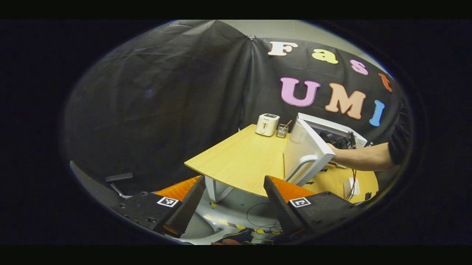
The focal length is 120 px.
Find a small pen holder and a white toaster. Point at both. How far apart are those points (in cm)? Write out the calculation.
Small pen holder: at (282, 130), depth ≈ 83.0 cm
White toaster: at (266, 128), depth ≈ 76.8 cm
Difference across the image ≈ 14.5 cm
Depth difference = 83.0 - 76.8 = 6.2 cm
Total distance = sqrt(difference across the image^2 + depth difference^2) = sqrt(14.5^2 + 6.2^2) = 15.8 cm
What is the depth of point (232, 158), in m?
0.52
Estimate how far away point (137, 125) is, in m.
0.42
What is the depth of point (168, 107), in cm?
52.7
